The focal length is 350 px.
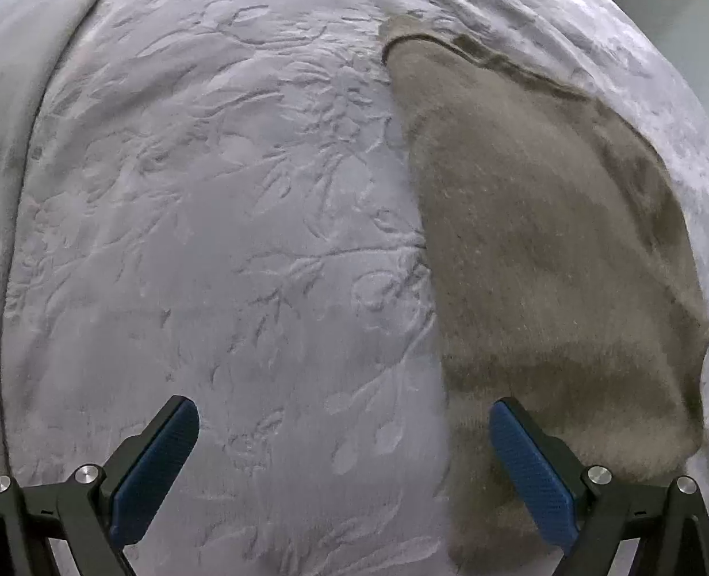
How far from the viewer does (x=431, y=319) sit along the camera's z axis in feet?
0.54

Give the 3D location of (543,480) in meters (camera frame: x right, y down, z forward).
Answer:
(0.047, 0.047, 0.069)

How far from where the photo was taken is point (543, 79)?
0.628ft

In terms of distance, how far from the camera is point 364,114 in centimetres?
19.1

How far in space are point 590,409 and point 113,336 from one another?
23.0cm

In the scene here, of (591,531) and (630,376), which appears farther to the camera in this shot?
(630,376)

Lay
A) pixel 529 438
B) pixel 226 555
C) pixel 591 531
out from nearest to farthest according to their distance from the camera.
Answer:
1. pixel 591 531
2. pixel 529 438
3. pixel 226 555

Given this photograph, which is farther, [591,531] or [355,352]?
[355,352]

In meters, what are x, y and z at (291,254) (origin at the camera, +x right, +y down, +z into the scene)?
(-0.030, -0.016, 0.165)

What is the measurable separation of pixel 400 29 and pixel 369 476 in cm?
26.4

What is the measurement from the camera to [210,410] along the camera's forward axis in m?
0.14

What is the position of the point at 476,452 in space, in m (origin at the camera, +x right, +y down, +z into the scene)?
(0.050, 0.067, 0.128)

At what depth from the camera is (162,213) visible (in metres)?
0.16

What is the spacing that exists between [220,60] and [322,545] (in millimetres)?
283

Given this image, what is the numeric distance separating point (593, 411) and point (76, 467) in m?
0.25

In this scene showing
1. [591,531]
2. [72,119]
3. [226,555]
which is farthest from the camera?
[72,119]

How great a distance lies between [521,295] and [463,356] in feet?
0.12

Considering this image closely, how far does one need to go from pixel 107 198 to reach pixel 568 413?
261mm

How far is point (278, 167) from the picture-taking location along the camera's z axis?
0.18 metres

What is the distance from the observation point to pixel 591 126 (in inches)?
7.26

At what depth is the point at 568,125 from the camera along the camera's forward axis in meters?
0.18

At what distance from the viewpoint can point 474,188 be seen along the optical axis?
15.2cm

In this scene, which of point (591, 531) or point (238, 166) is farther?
point (238, 166)
